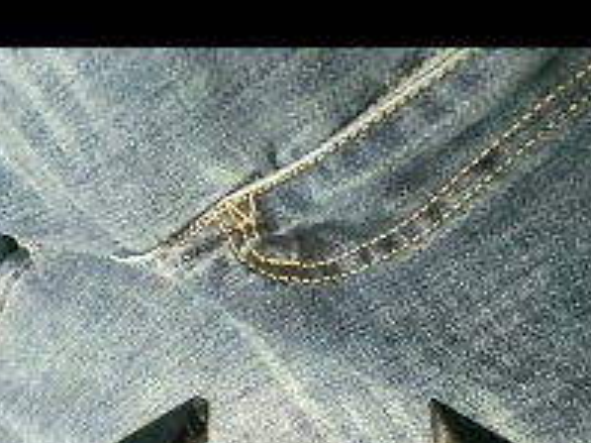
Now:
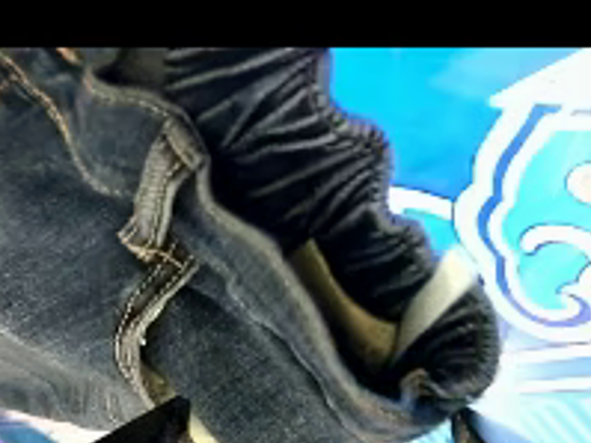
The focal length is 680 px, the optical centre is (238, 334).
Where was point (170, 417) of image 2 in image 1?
on the gripper
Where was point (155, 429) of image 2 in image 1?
on the gripper
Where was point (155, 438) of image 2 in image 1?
on the gripper
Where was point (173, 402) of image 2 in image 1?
on the gripper
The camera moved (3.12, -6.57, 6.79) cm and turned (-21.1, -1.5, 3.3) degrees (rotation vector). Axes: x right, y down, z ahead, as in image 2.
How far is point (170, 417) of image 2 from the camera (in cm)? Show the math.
Match in image 1: it moves with the camera, so can't triangulate
Depth ≈ 15.2 cm
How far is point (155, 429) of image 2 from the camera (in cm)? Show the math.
Match in image 1: it moves with the camera, so can't triangulate
Depth ≈ 14.4 cm
